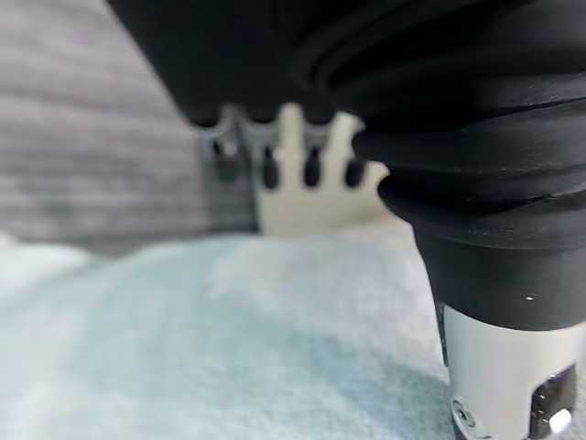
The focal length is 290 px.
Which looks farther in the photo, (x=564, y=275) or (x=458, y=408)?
(x=458, y=408)

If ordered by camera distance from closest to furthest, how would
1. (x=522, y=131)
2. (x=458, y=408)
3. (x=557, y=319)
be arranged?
(x=522, y=131) → (x=557, y=319) → (x=458, y=408)

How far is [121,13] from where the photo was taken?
0.229 feet

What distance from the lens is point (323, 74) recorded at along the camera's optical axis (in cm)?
6.9

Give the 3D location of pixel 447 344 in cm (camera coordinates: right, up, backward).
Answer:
(4.8, -3.5, -9.4)

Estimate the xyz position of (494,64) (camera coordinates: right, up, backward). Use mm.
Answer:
(33, 29, -48)

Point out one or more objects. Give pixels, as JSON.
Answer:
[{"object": "cushion", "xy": [211, 340]}]

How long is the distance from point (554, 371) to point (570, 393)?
1.3 centimetres

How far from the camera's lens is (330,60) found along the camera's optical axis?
66 mm

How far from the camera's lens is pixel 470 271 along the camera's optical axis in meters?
0.08

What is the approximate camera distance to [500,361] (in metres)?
0.08

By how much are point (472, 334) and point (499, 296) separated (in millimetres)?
17

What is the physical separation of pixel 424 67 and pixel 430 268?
54 millimetres

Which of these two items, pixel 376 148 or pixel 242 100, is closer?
pixel 376 148

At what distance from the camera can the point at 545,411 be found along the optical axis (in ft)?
0.28

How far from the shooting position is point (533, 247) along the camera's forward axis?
0.202ft

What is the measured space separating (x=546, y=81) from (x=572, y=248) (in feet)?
0.12

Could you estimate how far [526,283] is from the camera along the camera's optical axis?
0.07 meters
